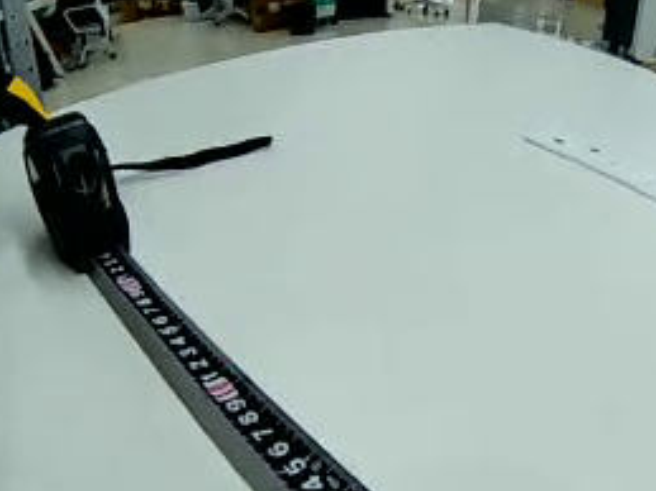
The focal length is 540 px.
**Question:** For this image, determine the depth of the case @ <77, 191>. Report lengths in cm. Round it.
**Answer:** 29

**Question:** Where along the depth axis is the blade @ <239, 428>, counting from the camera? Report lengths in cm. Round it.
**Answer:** 20

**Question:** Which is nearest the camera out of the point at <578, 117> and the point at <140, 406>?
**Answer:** point at <140, 406>

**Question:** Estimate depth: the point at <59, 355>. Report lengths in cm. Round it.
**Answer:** 25

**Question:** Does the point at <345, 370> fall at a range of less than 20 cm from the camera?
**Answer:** No

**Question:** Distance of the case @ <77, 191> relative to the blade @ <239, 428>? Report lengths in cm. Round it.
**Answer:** 18

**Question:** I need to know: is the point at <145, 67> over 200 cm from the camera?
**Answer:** Yes

